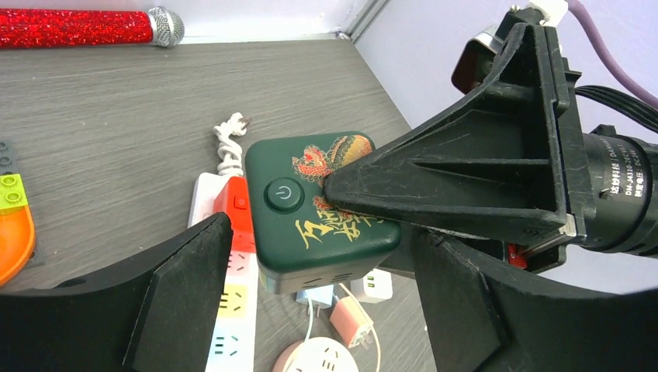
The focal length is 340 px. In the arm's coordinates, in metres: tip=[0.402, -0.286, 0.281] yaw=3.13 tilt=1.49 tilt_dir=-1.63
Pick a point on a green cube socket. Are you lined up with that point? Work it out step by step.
Green cube socket: pixel (323, 244)
Where the gripper would land if lowered straight down: (321, 228)
Gap right in the picture ≈ -0.011 m
Gap up in the picture ≈ -0.019 m
Picture right, in the arm's axes = (cos(yaw), sin(yaw)) = (cos(3.13), sin(3.13)) = (-1.000, 0.012)
Picture up, in the arm's axes = (-sin(yaw), cos(yaw)) = (-0.012, -1.000)
Move = gap right × picture right + gap up × picture up = -0.011 × (-1.000, 0.012) + (-0.019) × (-0.012, -1.000) = (0.011, 0.019) m
Target = tip + move = (0.402, -0.286) + (0.011, 0.019) = (0.413, -0.267) m
Length of the move = √(0.011² + 0.019²) = 0.022 m
Lined up (within 0.02 m)? 0.022 ≥ 0.02, so no
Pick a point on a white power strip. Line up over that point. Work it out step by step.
White power strip: pixel (233, 335)
Where the gripper would land if lowered straight down: (321, 228)
Gap right in the picture ≈ 0.036 m, after correcting for the viewing angle (in raw pixels, the point is left of the landing spot)
Gap up in the picture ≈ -0.003 m
Picture right, in the arm's axes = (cos(yaw), sin(yaw)) = (cos(3.13), sin(3.13)) = (-1.000, 0.012)
Picture up, in the arm's axes = (-sin(yaw), cos(yaw)) = (-0.012, -1.000)
Move = gap right × picture right + gap up × picture up = 0.036 × (-1.000, 0.012) + (-0.003) × (-0.012, -1.000) = (-0.036, 0.003) m
Target = tip + move = (0.402, -0.286) + (-0.036, 0.003) = (0.366, -0.283) m
Length of the move = √((-0.036)² + 0.003²) = 0.036 m
Already lined up (within 0.02 m)? 0.036 ≥ 0.02, so no
